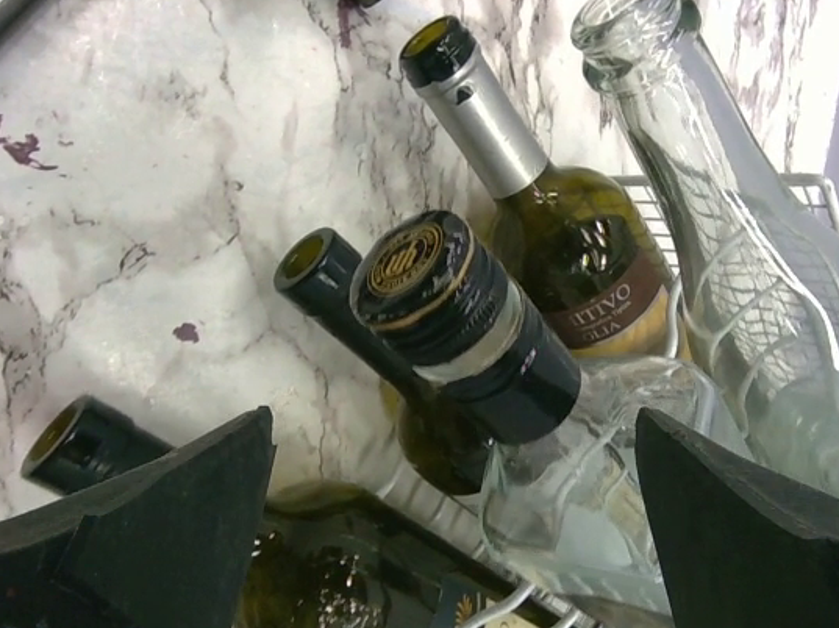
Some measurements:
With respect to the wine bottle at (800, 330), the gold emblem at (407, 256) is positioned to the left in the frame.
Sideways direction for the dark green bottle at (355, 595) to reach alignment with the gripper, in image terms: right.
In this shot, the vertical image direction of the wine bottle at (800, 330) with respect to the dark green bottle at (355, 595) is up.
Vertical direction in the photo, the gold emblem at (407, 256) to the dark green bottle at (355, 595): down.
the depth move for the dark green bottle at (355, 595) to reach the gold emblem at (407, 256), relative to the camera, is closer
